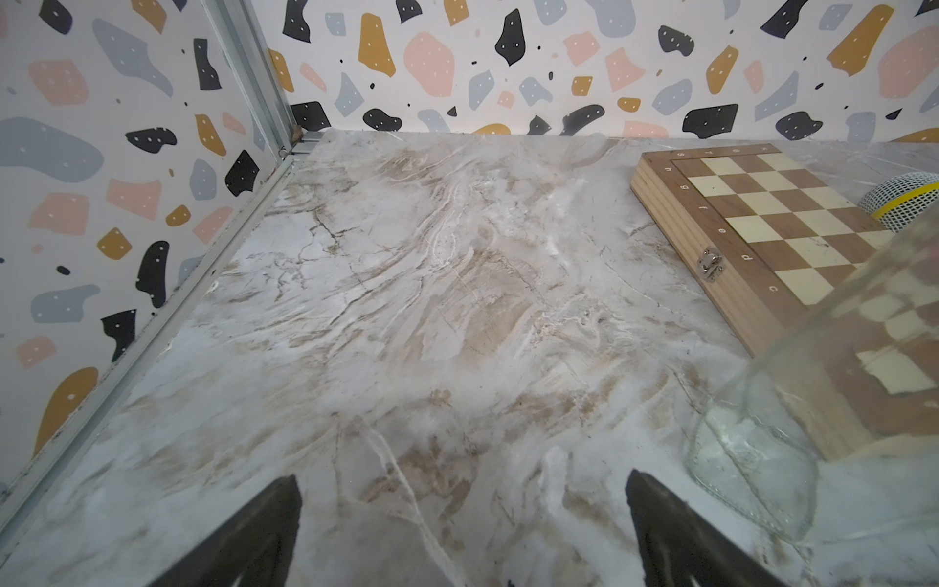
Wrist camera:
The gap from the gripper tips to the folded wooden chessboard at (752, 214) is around 27.6 cm.
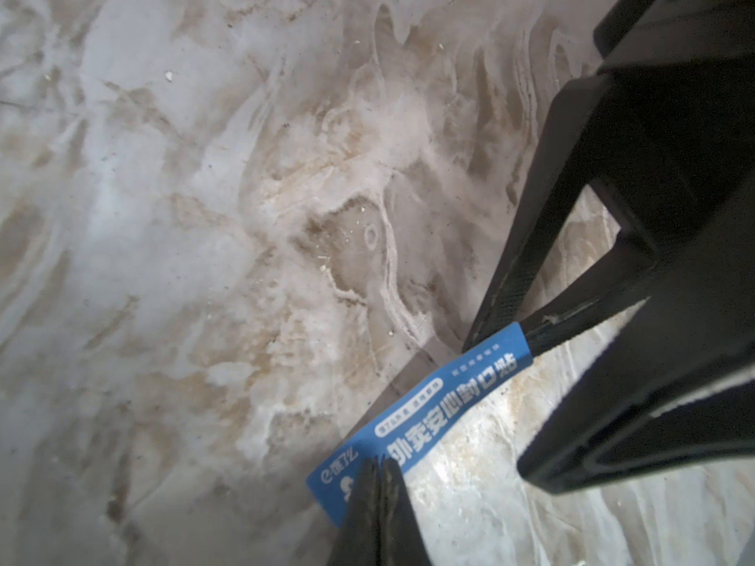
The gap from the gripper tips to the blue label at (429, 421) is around 2.0 cm.
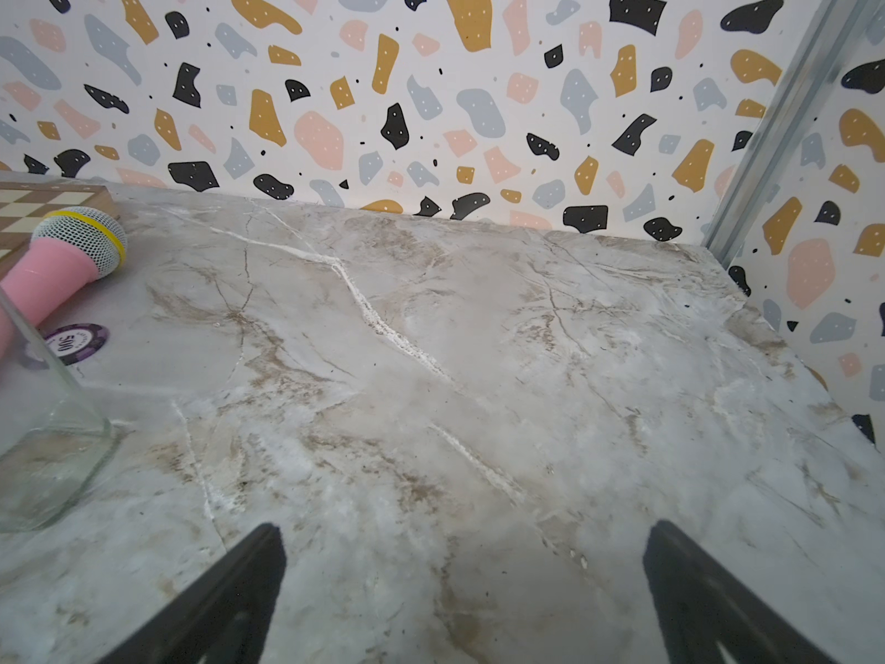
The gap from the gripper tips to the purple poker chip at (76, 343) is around 30.9 cm.
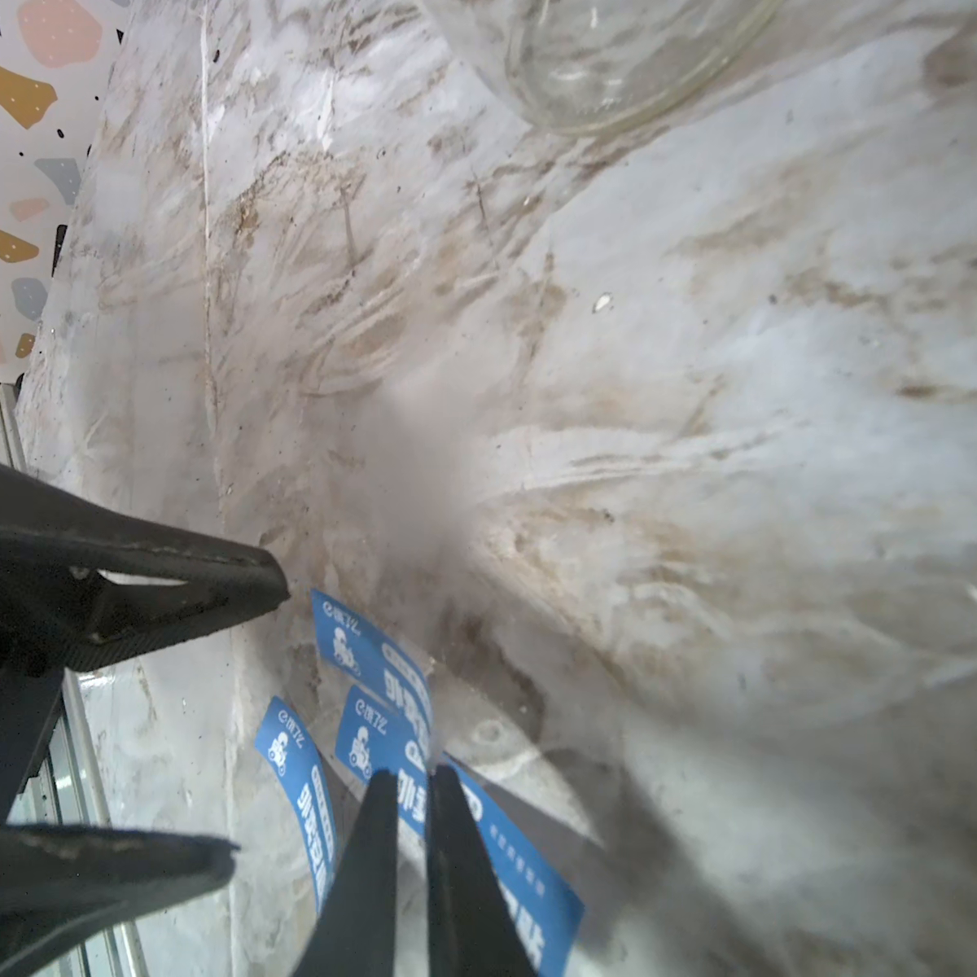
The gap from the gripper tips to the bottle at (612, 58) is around 15.1 cm.
